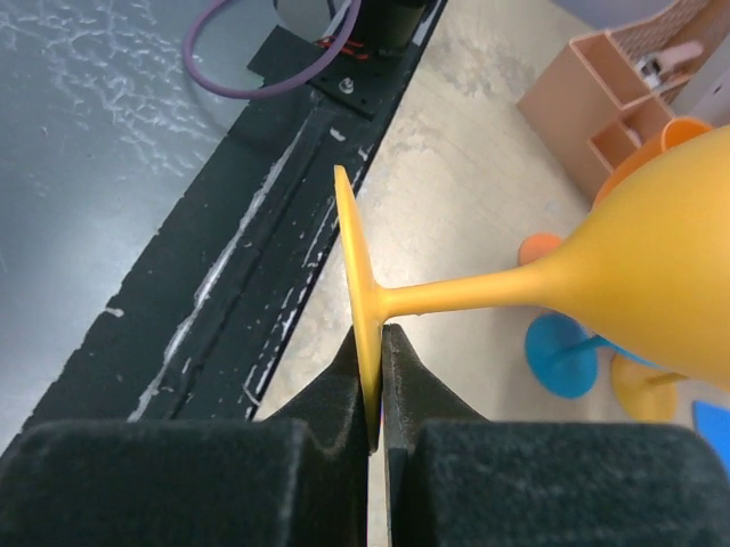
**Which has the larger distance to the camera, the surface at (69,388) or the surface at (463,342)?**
the surface at (463,342)

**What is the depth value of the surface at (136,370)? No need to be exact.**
0.30m

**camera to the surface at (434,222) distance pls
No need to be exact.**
0.44m

